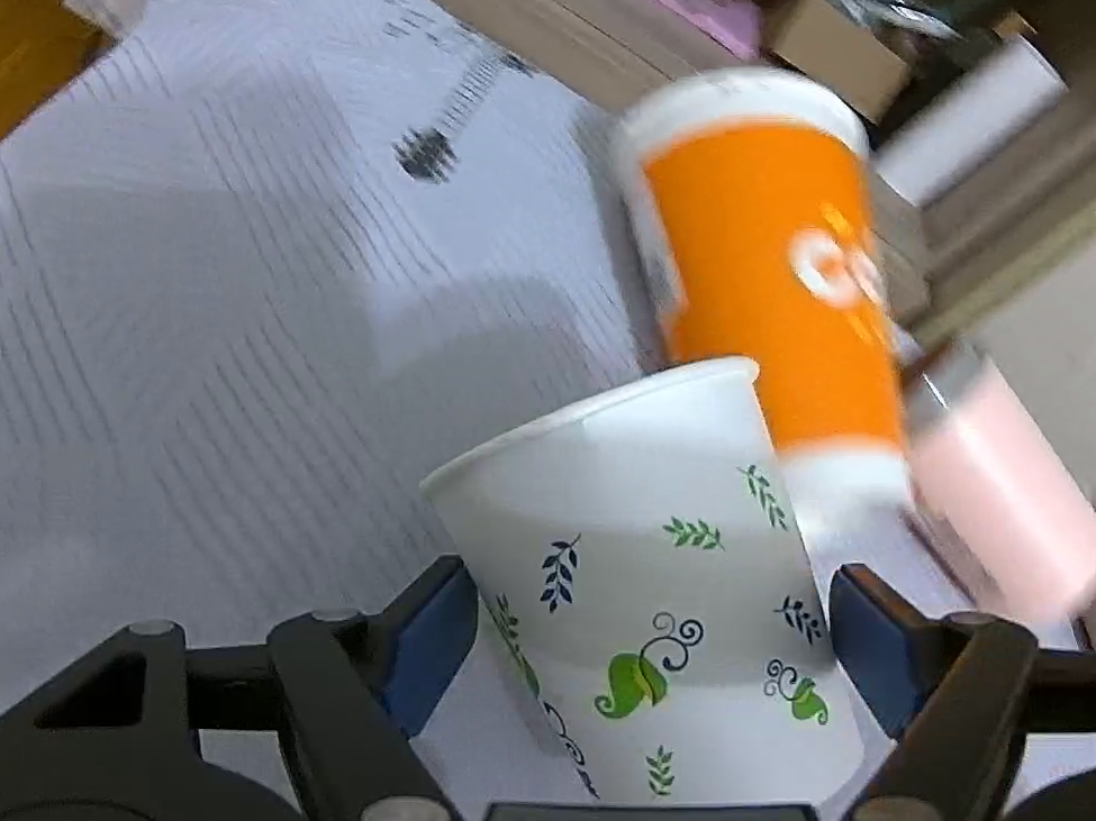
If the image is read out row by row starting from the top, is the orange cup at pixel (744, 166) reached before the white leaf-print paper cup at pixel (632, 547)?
yes

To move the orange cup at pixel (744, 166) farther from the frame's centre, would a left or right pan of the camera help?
left

